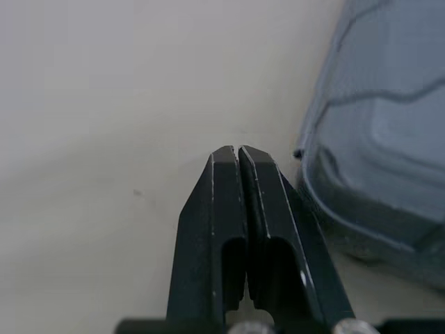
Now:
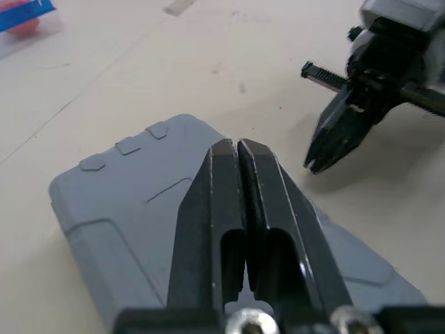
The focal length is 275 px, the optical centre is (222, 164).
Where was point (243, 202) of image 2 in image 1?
on the gripper
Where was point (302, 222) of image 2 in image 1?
on the gripper
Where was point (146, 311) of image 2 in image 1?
on the gripper
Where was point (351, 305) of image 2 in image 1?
on the gripper
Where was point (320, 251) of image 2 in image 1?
on the gripper
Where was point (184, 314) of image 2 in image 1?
on the gripper
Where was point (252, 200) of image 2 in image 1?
on the gripper
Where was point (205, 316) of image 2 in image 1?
on the gripper
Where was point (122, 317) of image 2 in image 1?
on the gripper
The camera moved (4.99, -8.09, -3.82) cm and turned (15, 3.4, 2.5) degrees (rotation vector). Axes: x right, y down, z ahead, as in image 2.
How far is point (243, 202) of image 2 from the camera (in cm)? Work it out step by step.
In image 1: it moves with the camera, so can't triangulate
Depth ≈ 6.4 cm
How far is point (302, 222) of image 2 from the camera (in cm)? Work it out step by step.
In image 1: it moves with the camera, so can't triangulate
Depth ≈ 6.1 cm
